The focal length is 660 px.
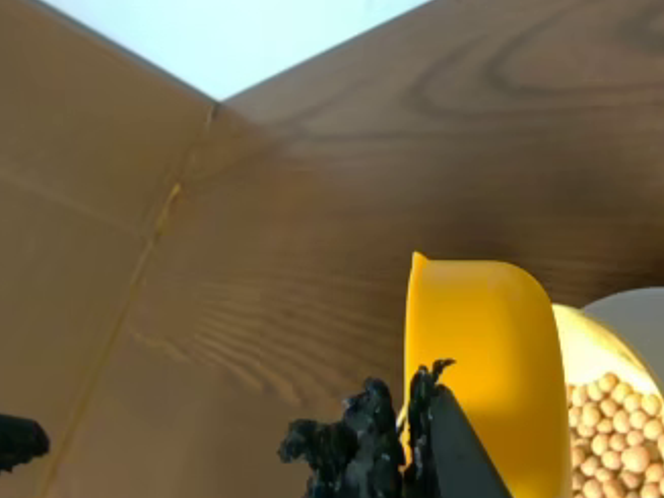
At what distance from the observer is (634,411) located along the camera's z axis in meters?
0.218

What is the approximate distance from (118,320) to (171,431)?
0.325 m

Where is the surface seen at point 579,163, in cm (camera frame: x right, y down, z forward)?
(13.2, -4.5, 33.8)

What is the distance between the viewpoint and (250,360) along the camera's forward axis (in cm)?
55.8

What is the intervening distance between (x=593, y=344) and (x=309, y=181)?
1.400ft

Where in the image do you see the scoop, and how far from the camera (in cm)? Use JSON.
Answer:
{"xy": [482, 377], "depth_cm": 13.2}

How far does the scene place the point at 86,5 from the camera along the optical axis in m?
0.826

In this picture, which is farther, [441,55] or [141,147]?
[141,147]

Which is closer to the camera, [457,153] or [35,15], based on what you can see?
[457,153]

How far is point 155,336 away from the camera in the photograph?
30.65 inches

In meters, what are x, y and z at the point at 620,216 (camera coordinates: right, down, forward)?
(0.138, -0.015, 0.304)

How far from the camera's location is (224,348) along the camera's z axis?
24.10 inches

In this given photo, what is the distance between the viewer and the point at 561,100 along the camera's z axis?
0.370m

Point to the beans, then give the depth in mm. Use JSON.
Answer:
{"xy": [622, 454], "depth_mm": 220}

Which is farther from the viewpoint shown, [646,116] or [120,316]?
[120,316]

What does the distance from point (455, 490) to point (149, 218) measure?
915 mm

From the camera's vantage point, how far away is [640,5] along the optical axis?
346 millimetres

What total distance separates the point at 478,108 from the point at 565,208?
0.126 metres

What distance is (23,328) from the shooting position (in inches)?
33.71
